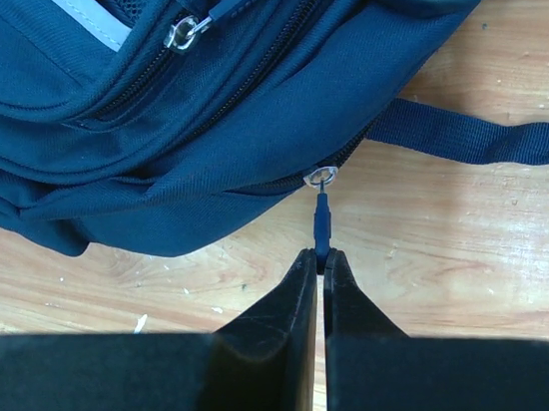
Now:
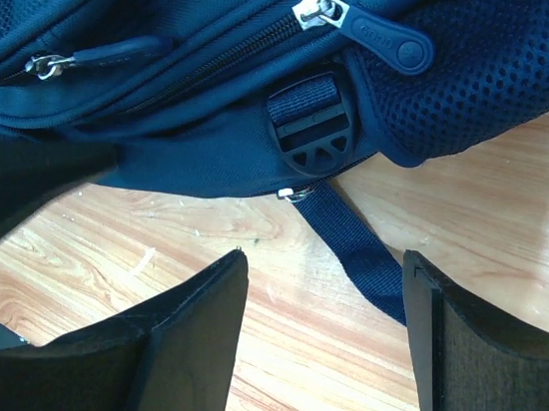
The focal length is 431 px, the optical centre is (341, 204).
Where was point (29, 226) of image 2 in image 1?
[10, 322]
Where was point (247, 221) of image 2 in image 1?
[231, 271]
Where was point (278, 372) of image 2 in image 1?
hidden
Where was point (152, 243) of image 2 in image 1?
[143, 311]
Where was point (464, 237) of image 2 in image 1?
[422, 244]
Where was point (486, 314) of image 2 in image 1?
on the gripper
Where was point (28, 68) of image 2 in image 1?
moved
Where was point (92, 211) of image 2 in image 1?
[77, 294]
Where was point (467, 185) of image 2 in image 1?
[415, 200]
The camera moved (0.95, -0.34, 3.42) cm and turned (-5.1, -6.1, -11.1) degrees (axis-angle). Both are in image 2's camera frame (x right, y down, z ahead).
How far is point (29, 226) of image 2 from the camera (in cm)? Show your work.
Match in image 1: (10, 322)
Lens distortion: small
Without the rotation = (10, 322) rotated by (5.1, 6.1, 11.1) degrees = (70, 219)
Shift in x = 70 − 29 = 41 px
Pixels from centre = 70 − 341 = -271 px
Depth = (focal length × move right − pixels from centre × move ahead) ÷ shift = (431 × 0.95 − (-271) × 3.42) ÷ 41 = (409.45 − (-926.82)) ÷ 41 = 1336.27 ÷ 41 = 32.6 cm
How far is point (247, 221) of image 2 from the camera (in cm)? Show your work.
Match in image 1: (231, 271)
Lens distortion: small
Without the rotation = (231, 271) rotated by (5.1, 6.1, 11.1) degrees = (272, 214)
Shift in x = 272 − 247 = 25 px
Pixels from centre = 272 − 341 = -69 px
Depth = (focal length × move right − pixels from centre × move ahead) ÷ shift = (431 × 0.95 − (-69) × 3.42) ÷ 25 = (409.45 − (-235.98)) ÷ 25 = 645.43 ÷ 25 = 25.8 cm
